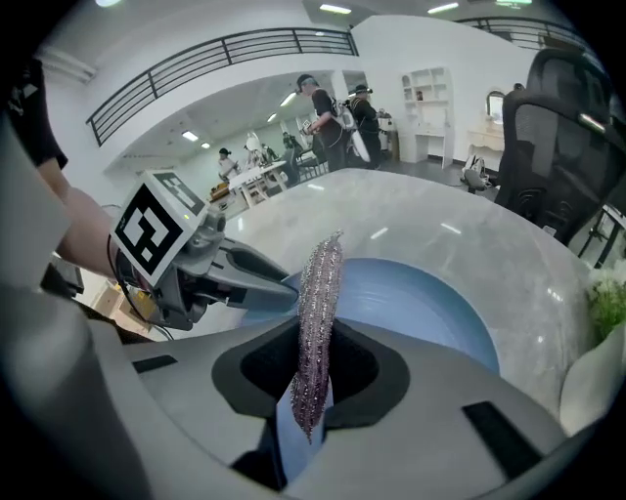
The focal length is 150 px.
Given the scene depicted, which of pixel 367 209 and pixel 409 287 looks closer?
pixel 409 287

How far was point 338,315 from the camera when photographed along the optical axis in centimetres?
15.7

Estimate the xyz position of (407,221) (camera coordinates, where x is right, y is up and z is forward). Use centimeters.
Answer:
(17.3, 4.6, 25.1)

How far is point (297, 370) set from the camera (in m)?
0.085

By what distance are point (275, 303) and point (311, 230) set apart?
188 millimetres

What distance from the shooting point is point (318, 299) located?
0.299 ft

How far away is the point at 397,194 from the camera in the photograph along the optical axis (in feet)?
1.090

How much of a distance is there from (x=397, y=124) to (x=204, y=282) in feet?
12.510

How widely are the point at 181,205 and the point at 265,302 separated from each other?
119 mm

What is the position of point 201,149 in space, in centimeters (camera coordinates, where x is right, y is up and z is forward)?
(-324.9, 272.9, 317.6)

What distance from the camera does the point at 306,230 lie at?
0.318 metres

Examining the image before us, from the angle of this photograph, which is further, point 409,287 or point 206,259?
point 409,287

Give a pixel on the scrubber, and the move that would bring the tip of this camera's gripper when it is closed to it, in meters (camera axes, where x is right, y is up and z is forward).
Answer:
[320,288], offset (0.010, 0.025, -0.013)

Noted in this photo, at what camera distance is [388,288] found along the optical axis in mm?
155

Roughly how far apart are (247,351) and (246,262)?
0.145 m

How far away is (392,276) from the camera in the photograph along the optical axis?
0.509ft

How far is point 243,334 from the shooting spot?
0.227ft

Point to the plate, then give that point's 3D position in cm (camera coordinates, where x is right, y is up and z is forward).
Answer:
(416, 303), at (10.7, -6.1, 13.4)

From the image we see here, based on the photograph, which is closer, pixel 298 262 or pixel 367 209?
pixel 298 262
